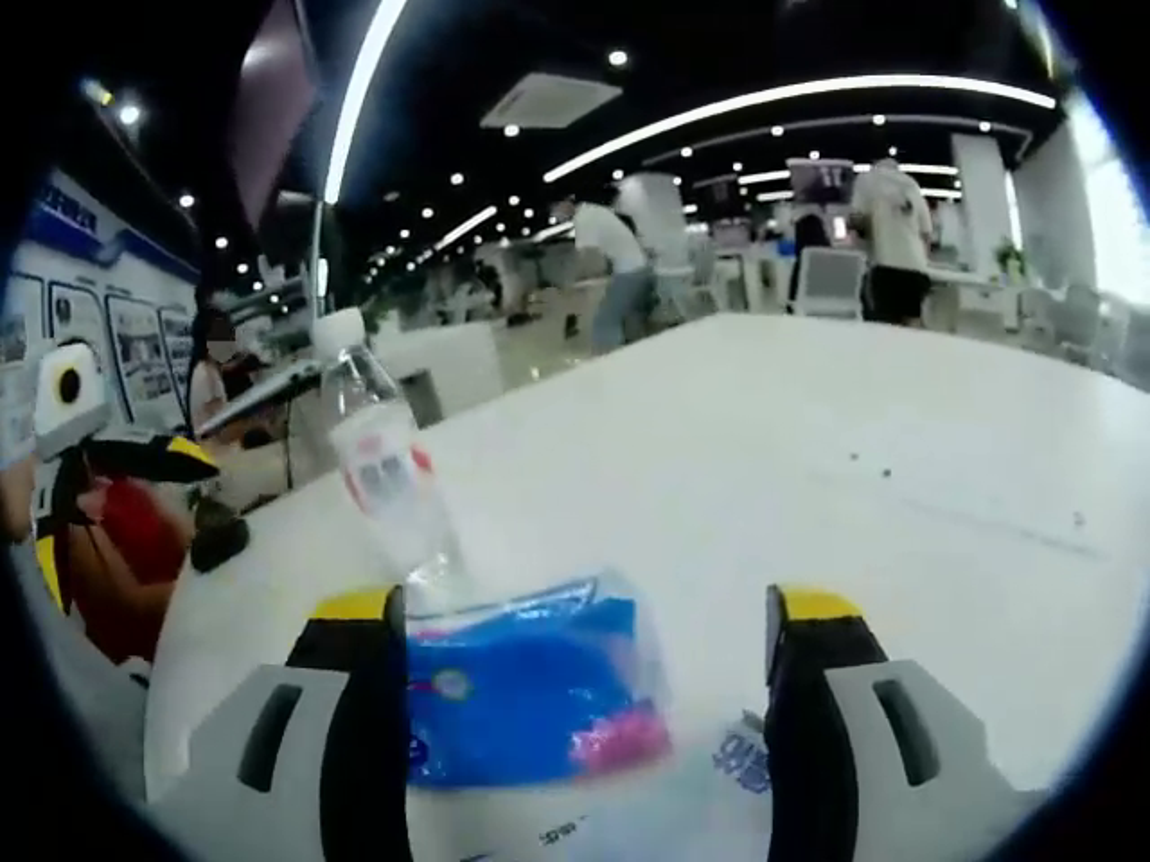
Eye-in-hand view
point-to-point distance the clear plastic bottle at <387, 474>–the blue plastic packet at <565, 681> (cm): 13.9
